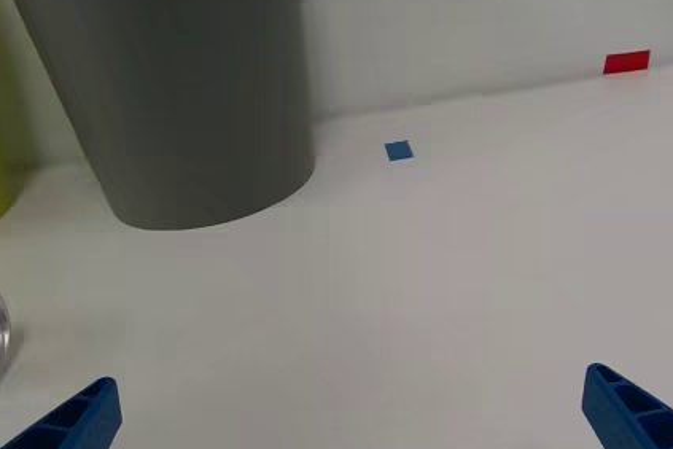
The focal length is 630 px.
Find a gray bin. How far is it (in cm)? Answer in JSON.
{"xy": [167, 7], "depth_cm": 35.1}
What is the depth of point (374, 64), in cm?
57.6
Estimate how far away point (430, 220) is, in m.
0.385
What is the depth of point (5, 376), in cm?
29.9
